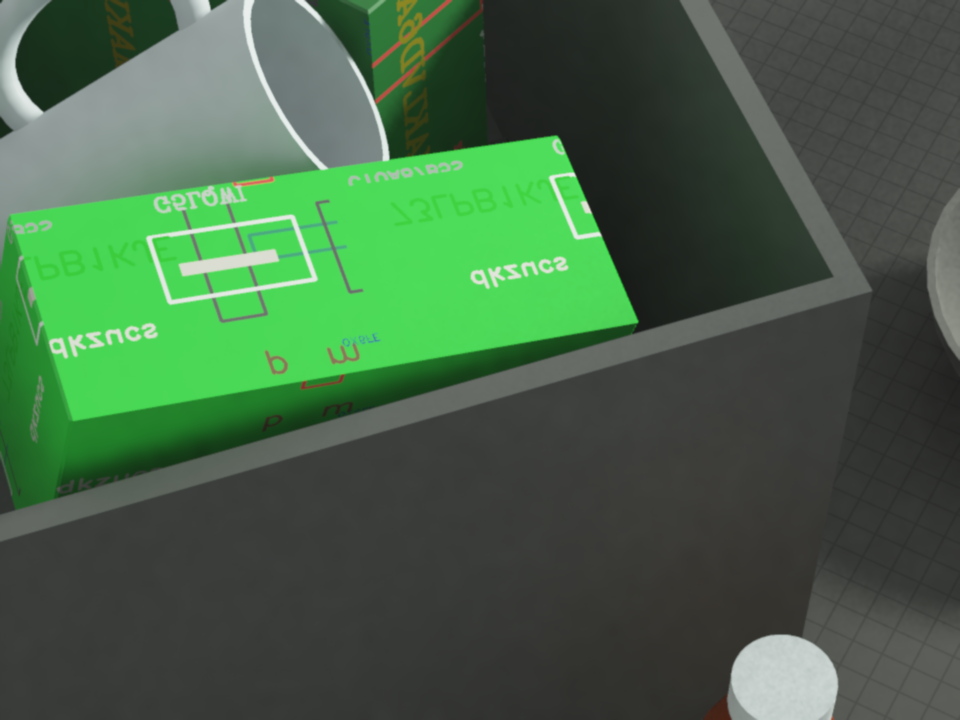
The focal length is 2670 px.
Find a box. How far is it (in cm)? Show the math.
Position in the image: (285, 306)
Edge pixels: (259, 179), (327, 420)
Apparent size = sqrt((327 - 259)^2 + (420 - 179)^2) = 250 px
True size: about 6.9 cm
Depth = focal length * true size / apparent size = 2670 * 6.9 / 250 = 73.7 cm
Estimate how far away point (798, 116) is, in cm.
106.3
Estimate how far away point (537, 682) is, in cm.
84.0
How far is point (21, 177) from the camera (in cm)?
76.8
